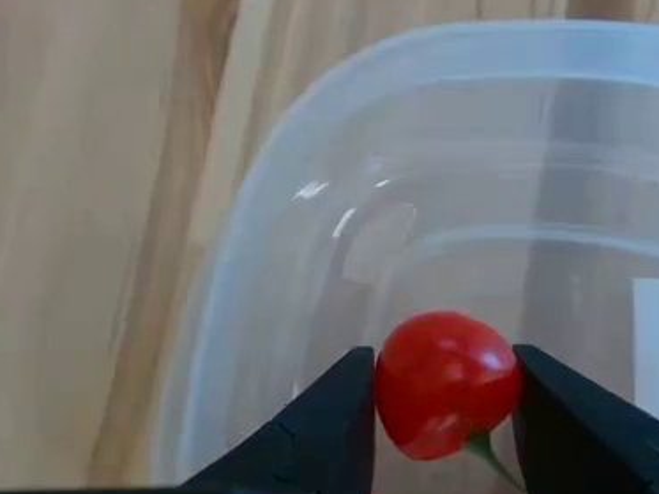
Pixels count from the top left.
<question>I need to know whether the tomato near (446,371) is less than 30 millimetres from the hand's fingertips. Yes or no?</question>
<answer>Yes</answer>
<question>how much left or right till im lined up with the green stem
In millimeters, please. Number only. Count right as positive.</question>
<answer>4</answer>
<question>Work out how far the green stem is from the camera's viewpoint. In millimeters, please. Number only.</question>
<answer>102</answer>
